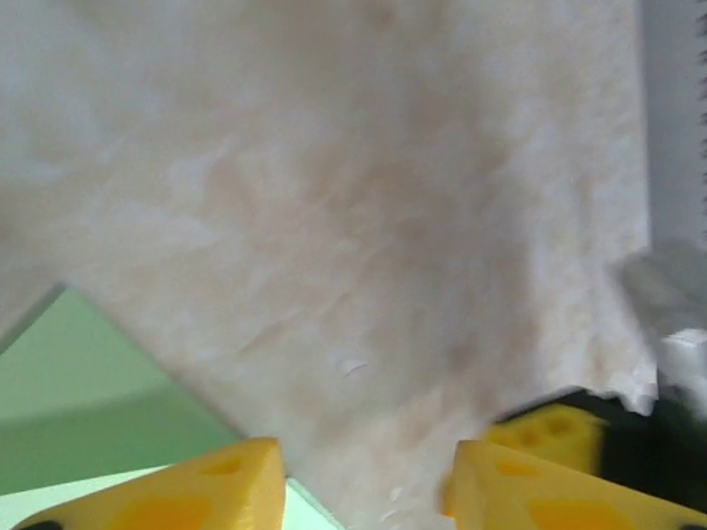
camera range to the paper plane at [60, 399] (cm):
15.2
camera range to the point at [295, 49] (cm):
20.9
camera range to the point at [310, 468] (cm):
22.0
